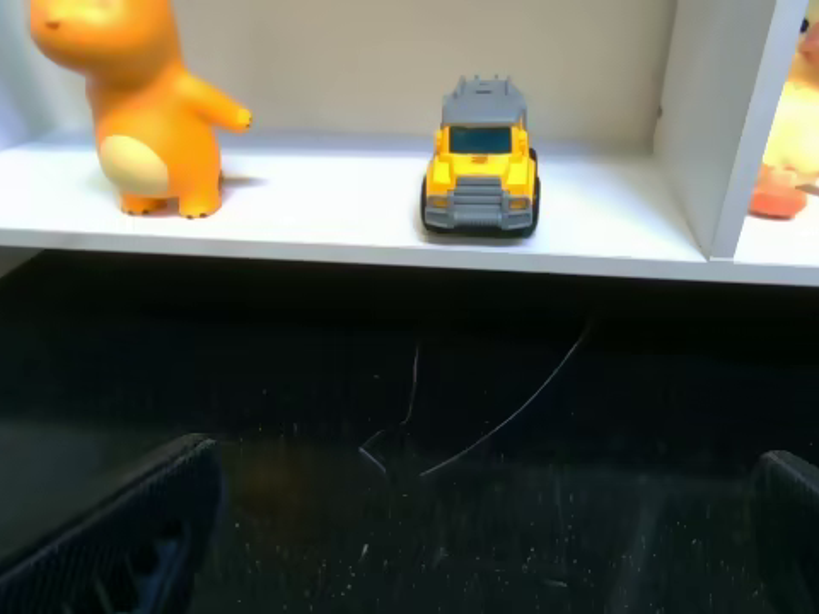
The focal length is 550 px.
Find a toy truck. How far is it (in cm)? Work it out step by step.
Pixel: (480, 185)
Endpoints: (435, 152), (536, 158)
Size in pixels = √((536 − 435)² + (158 − 152)²) = 101 px
Actual size ≈ 5.2 cm
Distance = focal length × actual size / size in pixels = 550 × 5.2 / 101 = 28.3 cm
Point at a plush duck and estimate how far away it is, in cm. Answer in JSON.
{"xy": [811, 127], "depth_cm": 31.7}
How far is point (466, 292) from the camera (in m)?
0.426
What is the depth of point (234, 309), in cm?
41.4
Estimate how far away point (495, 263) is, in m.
0.299
